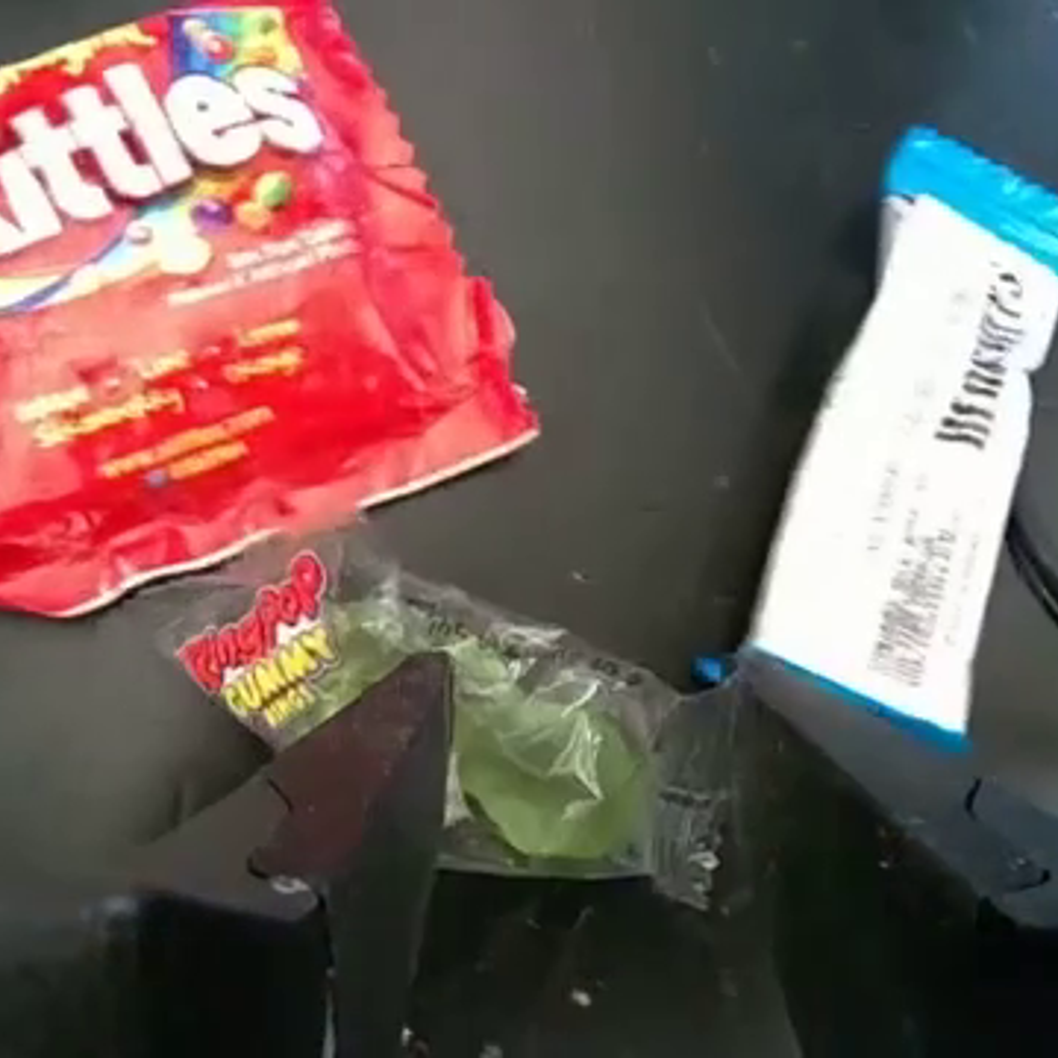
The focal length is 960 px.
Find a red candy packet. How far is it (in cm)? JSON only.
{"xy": [145, 339], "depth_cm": 11.0}
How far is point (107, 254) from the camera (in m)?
0.109
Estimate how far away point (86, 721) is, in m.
0.114
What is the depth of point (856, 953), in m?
0.070
